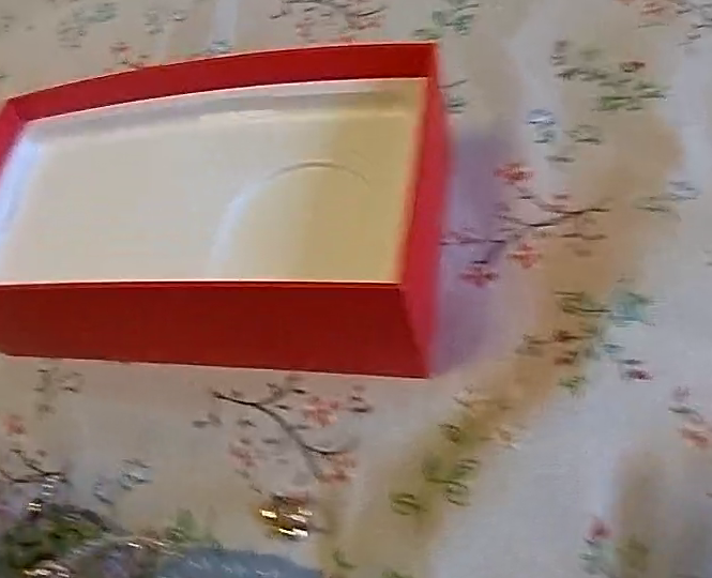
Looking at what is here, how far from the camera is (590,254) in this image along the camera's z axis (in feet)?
0.69

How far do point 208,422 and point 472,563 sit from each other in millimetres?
98

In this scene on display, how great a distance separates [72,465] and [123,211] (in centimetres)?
9.3

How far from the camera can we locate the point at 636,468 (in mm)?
175

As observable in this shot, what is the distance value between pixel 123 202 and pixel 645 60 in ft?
0.69

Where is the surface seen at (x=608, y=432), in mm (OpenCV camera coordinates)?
(74, 41, 181)

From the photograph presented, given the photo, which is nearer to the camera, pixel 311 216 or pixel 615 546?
pixel 615 546

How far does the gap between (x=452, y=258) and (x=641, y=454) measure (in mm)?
92

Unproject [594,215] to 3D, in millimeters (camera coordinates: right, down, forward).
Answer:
(82, -27, 219)

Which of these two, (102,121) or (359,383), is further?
(102,121)

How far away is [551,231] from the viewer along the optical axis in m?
0.22

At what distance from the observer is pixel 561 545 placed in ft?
0.56

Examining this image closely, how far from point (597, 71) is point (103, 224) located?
20.0 centimetres

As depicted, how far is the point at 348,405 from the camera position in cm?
20.7

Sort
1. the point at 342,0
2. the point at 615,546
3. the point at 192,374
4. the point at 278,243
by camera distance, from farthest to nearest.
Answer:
the point at 342,0
the point at 192,374
the point at 278,243
the point at 615,546

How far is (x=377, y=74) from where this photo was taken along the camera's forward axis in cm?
21.5

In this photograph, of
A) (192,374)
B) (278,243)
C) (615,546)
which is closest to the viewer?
(615,546)

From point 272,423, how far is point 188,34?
0.21 meters

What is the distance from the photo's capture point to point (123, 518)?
0.679 ft

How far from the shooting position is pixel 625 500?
172 mm

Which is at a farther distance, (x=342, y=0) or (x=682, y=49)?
(x=342, y=0)

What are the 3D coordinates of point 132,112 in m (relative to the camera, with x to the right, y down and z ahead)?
(-0.085, -0.070, 0.238)

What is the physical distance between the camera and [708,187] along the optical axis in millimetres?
210
